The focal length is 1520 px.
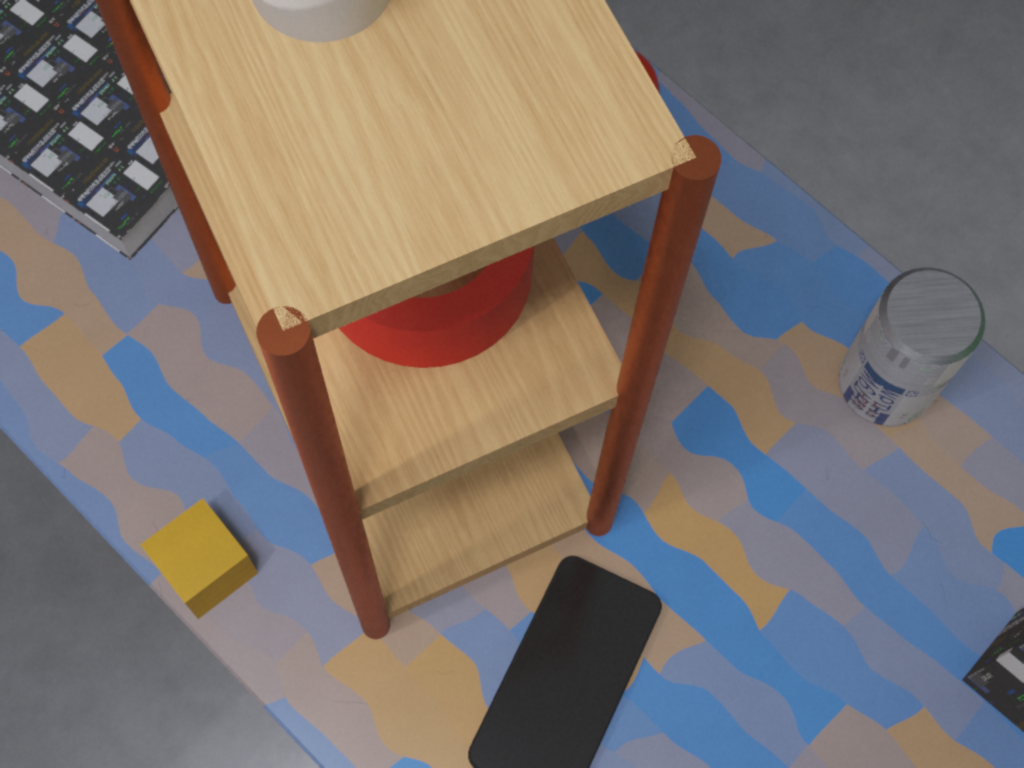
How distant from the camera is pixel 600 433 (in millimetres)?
1034

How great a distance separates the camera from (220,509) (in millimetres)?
1010

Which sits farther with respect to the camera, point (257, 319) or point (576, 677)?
point (576, 677)

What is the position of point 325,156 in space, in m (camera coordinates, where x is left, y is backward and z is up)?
(0.067, -0.548, 0.082)

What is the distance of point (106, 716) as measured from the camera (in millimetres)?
1854

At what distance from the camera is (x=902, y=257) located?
2.094 m

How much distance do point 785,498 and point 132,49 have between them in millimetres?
515

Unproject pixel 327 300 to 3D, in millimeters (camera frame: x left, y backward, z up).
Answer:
(64, -528, 29)

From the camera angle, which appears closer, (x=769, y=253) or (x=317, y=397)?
(x=317, y=397)

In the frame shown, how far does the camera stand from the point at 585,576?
0.990 m

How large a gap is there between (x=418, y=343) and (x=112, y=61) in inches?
18.65

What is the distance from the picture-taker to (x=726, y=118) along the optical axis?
85.30 inches

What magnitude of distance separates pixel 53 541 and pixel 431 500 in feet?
3.540

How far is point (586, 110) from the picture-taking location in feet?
1.828

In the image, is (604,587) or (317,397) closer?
(317,397)

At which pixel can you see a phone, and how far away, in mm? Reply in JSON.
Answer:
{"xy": [567, 671], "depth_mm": 968}

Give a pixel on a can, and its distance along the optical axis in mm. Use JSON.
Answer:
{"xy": [911, 346], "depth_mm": 929}

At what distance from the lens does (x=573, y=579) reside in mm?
990

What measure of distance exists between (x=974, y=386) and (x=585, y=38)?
0.580 metres
